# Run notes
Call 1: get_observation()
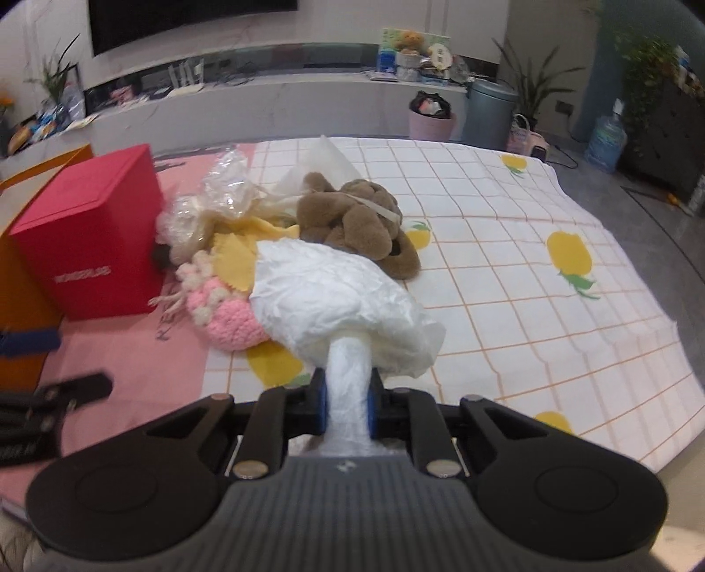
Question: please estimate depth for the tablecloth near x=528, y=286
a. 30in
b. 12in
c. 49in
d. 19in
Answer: b

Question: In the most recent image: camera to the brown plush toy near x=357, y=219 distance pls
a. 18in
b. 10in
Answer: b

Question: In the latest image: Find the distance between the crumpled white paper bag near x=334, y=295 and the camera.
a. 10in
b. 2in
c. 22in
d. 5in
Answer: d

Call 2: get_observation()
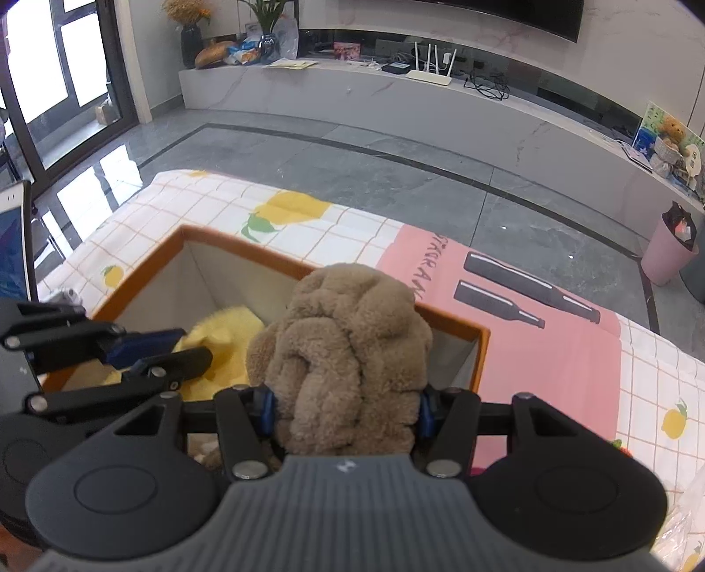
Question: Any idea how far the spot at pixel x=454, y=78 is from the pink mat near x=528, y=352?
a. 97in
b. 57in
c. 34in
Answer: b

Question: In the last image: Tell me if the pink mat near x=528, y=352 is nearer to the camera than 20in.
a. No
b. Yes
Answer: b

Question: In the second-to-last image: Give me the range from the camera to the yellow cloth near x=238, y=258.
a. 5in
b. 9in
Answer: b

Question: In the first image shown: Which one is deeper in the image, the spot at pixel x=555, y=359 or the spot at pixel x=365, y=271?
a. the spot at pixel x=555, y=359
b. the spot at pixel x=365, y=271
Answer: a

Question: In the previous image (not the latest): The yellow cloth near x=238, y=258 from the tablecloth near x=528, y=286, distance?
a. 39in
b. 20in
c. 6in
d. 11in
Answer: d

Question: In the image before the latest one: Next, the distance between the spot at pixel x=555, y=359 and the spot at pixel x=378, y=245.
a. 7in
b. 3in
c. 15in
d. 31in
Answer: a

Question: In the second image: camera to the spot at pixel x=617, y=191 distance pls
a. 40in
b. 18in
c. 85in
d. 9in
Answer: a

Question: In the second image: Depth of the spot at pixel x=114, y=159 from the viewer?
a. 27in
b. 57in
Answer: b

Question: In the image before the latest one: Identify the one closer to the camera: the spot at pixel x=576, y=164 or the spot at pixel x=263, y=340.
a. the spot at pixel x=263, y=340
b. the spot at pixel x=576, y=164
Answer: a

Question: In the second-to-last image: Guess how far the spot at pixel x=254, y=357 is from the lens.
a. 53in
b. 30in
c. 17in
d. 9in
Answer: d

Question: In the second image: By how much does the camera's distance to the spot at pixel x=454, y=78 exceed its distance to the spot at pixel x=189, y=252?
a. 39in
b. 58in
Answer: a

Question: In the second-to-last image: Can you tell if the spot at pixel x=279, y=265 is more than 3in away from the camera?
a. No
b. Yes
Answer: b

